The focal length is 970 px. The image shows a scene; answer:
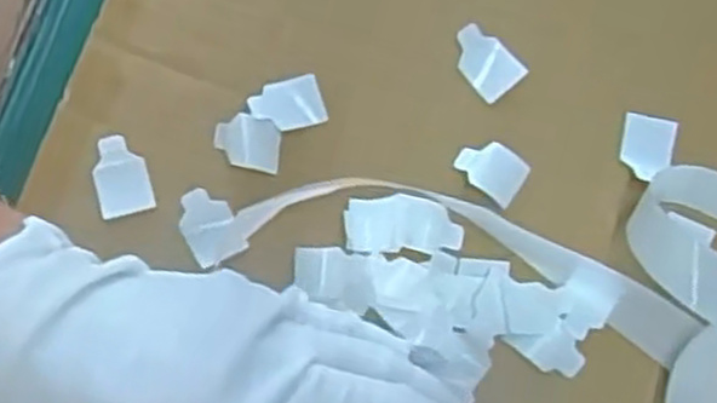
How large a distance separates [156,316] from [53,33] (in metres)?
0.132

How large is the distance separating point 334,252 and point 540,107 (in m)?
0.090

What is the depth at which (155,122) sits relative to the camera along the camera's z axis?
13.04 inches

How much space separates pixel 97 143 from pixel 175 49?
0.044 metres

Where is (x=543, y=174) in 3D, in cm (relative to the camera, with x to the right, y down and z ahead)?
(6.4, -0.9, 34.0)

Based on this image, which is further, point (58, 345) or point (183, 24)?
point (183, 24)

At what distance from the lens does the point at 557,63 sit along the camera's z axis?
0.348 meters

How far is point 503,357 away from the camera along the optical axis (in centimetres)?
36.2

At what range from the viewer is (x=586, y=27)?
0.350 m

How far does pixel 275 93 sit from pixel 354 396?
120 millimetres

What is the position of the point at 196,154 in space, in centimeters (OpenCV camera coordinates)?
(-5.6, -1.6, 33.1)

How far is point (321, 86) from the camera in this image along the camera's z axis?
342 mm

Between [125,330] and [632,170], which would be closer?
[125,330]

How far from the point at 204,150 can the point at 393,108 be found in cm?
6.8

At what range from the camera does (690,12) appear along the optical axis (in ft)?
1.157

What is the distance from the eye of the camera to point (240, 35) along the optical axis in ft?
1.124

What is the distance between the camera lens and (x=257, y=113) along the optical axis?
32.8 centimetres

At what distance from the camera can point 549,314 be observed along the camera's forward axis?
32.5cm

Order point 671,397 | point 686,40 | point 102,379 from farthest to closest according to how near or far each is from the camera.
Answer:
1. point 686,40
2. point 671,397
3. point 102,379

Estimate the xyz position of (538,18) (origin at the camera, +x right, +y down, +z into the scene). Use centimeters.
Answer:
(6.4, -6.5, 35.0)

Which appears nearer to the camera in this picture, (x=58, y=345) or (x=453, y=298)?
(x=58, y=345)

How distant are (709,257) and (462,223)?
79 mm

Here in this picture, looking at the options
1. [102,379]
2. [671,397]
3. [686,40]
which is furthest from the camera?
[686,40]
